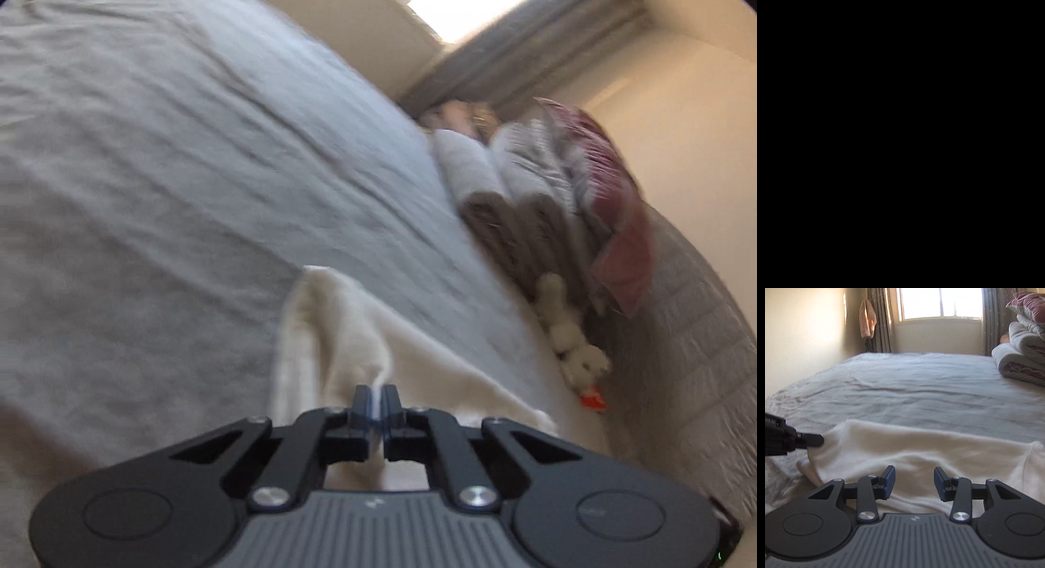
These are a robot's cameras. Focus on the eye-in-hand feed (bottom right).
distance camera pixel (1031, 439)
[centimeters] Return JSON.

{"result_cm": 23.3}

For this image, determine the depth of the grey bed located at (934, 385). [centimeters] Return JSON.

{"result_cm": 51.5}

Please give distance of the grey bed located at (934, 385) from the cream white garment located at (934, 451). [centimeters] Return JSON.

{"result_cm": 35.6}

